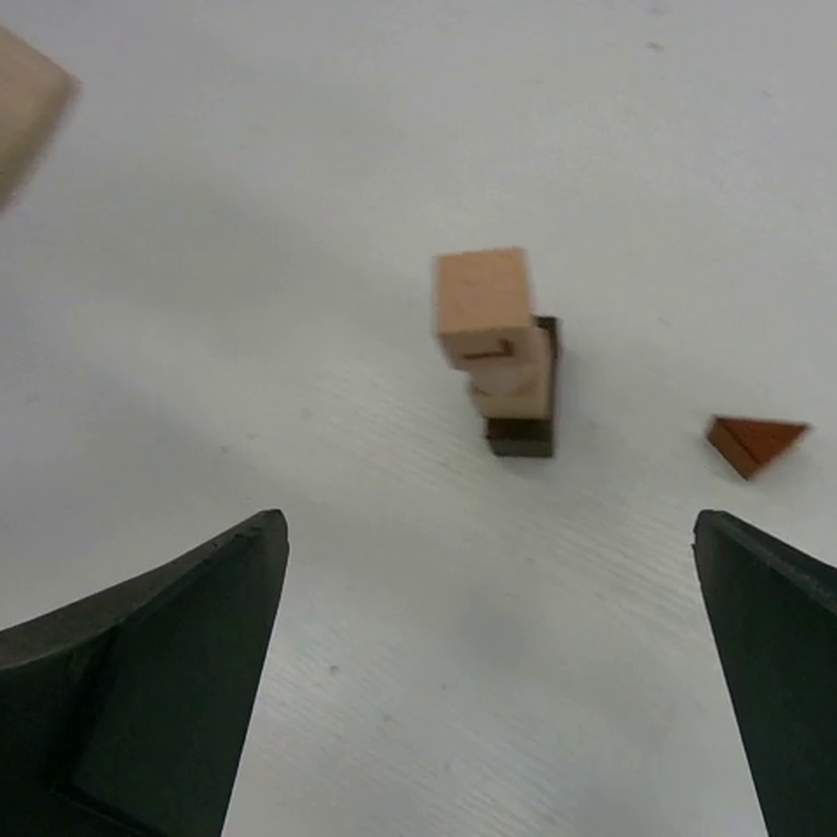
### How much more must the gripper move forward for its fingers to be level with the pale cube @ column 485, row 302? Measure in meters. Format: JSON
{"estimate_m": 0.083}

